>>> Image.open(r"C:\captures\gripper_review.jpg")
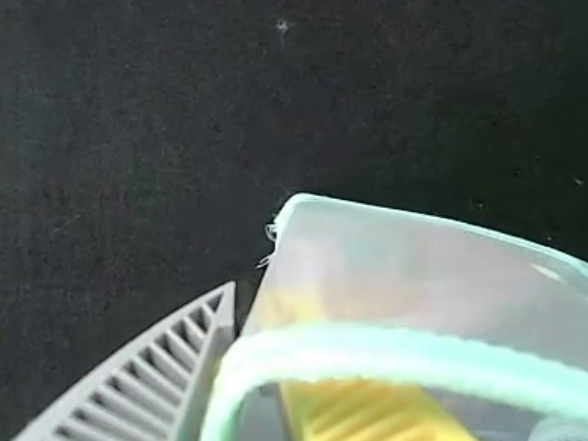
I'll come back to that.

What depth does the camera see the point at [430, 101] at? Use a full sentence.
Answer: The point at [430, 101] appears at a camera distance of 25.4 cm.
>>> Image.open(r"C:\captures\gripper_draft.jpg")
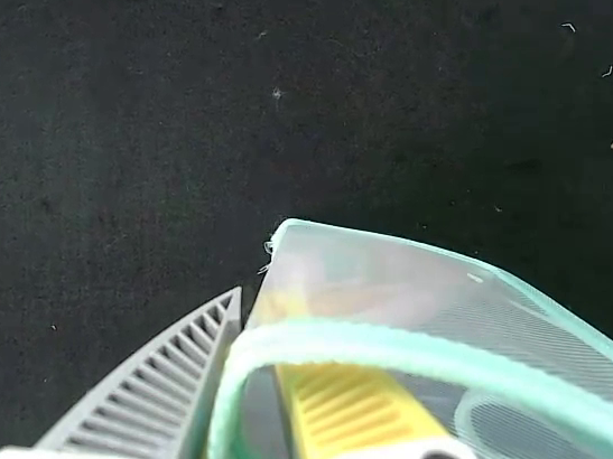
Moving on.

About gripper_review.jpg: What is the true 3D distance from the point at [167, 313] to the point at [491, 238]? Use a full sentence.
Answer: The point at [167, 313] and the point at [491, 238] sit about 11.9 cm from each other.
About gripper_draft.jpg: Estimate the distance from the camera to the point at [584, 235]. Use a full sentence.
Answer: From where the picture was taken, the point at [584, 235] is about 25.5 cm away.
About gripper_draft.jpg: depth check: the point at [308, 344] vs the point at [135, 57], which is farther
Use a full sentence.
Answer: Checking the point at [308, 344] against the point at [135, 57], the farther from the camera turns out to be the point at [135, 57].
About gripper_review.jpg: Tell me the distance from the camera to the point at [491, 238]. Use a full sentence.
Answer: In camera coordinates, the point at [491, 238] has a depth of 24.6 cm.
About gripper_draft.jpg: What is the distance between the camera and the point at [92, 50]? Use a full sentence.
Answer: The z-distance from the camera to the point at [92, 50] is 25.6 cm.
